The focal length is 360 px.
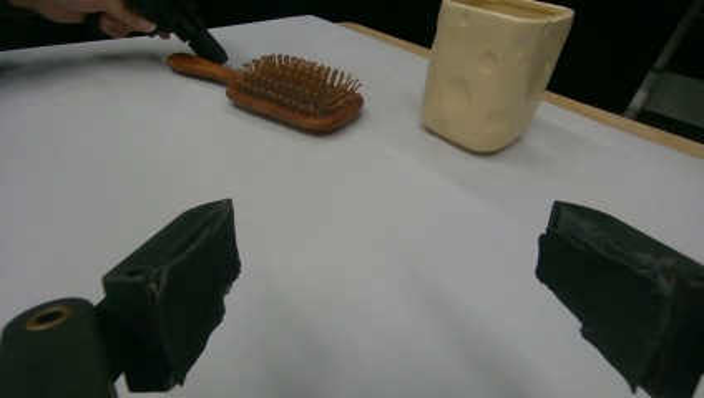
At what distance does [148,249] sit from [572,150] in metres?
0.36

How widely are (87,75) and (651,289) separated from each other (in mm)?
510

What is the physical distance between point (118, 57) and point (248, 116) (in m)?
0.24

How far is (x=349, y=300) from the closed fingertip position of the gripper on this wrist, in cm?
9.3

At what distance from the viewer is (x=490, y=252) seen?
0.737 ft

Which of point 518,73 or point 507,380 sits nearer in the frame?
point 507,380

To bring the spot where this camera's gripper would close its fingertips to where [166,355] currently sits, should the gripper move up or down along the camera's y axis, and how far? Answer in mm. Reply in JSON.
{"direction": "down", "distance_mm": 22}

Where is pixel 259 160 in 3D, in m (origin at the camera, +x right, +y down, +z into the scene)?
(-0.073, -0.031, 0.290)

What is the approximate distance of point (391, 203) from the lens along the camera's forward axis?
0.844 feet

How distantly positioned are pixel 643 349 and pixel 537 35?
0.24m

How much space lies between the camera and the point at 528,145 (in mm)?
336

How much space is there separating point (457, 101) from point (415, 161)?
5.9cm

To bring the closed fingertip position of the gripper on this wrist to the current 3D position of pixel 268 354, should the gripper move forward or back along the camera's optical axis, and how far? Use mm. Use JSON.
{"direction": "forward", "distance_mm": 54}

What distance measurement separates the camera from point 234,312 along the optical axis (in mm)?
182

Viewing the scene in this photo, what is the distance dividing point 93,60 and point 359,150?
1.205 ft

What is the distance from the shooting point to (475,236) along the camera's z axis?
9.30 inches

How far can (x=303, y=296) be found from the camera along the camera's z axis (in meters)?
0.19

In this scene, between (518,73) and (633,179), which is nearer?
(518,73)

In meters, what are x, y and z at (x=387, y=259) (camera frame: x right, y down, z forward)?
(0.022, 0.036, 0.215)

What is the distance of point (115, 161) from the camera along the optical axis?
0.908 feet

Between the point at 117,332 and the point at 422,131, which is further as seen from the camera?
the point at 422,131

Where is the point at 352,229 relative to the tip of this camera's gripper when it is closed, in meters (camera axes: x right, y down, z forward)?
(-0.008, 0.014, 0.121)

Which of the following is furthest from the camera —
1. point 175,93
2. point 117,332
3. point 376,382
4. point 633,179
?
point 175,93

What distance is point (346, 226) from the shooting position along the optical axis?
0.24 meters

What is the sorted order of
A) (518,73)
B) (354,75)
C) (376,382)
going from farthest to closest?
(354,75), (518,73), (376,382)

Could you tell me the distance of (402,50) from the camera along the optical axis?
0.54m

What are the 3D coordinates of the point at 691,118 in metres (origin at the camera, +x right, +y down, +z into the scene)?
(1.264, -0.298, 1.334)
